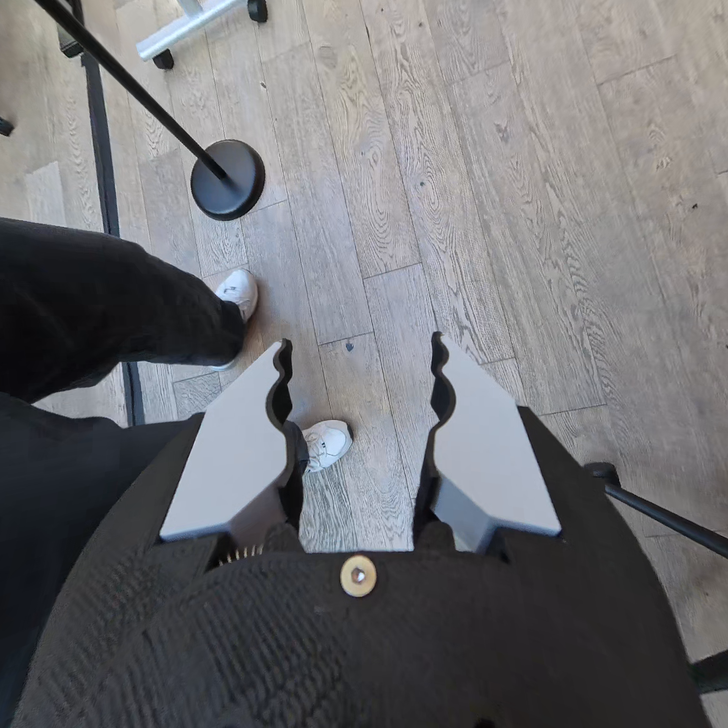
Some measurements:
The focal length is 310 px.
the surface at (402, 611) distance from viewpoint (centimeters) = 4.6
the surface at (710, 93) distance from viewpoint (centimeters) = 69.1
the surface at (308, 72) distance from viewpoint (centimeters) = 90.9
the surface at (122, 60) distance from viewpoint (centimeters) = 106.5
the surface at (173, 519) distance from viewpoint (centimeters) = 6.2
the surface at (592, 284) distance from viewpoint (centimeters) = 72.7
